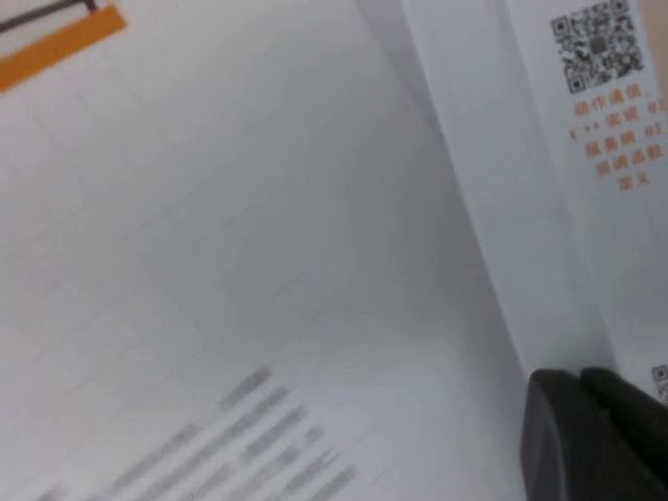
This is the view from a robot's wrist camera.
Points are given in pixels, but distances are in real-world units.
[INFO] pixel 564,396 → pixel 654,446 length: 1.5 cm.
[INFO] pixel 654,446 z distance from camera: 8.7 cm.
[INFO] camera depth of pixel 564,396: 9.9 cm.
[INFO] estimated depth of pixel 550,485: 9.8 cm.
